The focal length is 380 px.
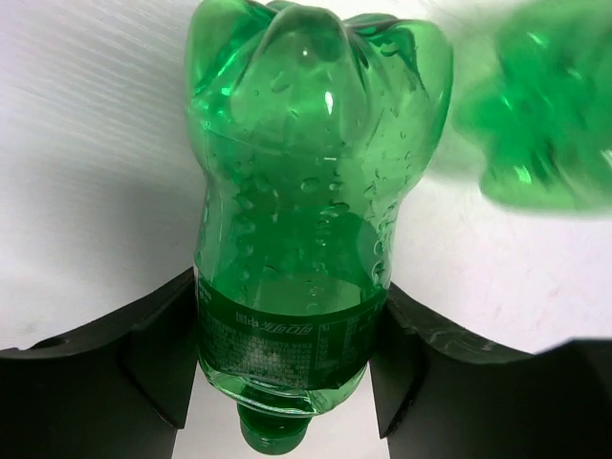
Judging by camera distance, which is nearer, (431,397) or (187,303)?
(431,397)

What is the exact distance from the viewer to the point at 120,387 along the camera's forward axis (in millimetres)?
77

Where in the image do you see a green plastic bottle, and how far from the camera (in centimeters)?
(306, 172), 8.5 centimeters

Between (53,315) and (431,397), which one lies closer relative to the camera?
(431,397)

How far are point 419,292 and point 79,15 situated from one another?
18.4 centimetres

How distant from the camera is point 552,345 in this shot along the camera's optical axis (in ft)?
0.783

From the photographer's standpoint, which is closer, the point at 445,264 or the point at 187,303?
the point at 187,303

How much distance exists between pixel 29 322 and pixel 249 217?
143mm

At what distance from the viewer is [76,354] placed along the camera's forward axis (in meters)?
0.063

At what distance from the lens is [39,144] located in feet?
0.437

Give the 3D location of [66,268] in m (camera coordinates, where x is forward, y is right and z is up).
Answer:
(0.159, -0.099, -0.015)

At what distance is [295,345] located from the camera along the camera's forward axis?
97 millimetres

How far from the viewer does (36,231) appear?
0.488ft

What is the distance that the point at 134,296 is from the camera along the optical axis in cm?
17.1

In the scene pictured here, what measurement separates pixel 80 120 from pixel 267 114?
0.289 ft

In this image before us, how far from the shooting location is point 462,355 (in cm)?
6.5

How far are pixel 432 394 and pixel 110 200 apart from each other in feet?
0.438

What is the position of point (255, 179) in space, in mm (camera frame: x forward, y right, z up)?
(87, -10, 12)
